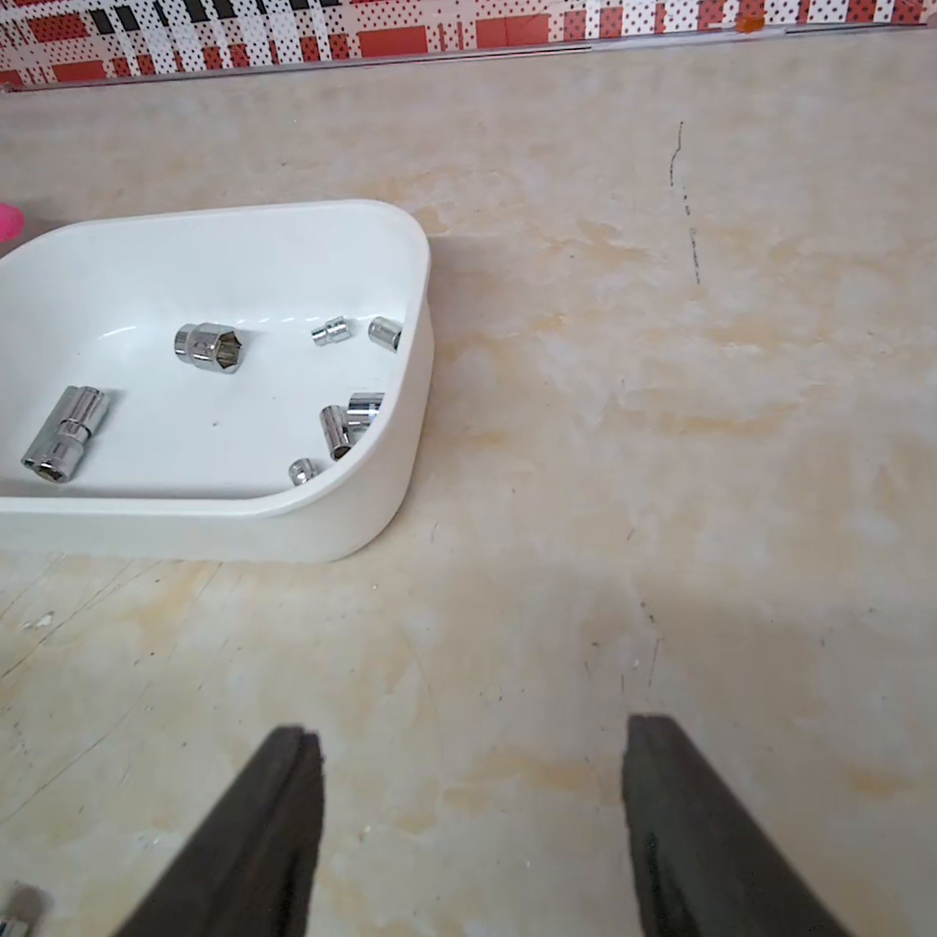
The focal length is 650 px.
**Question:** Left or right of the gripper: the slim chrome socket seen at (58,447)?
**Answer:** left

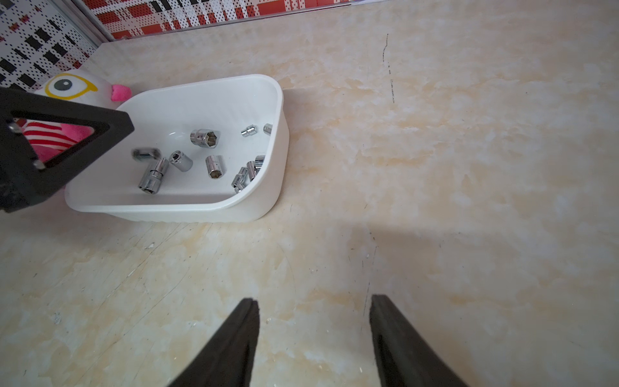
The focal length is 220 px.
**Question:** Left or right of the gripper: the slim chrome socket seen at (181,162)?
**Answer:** left

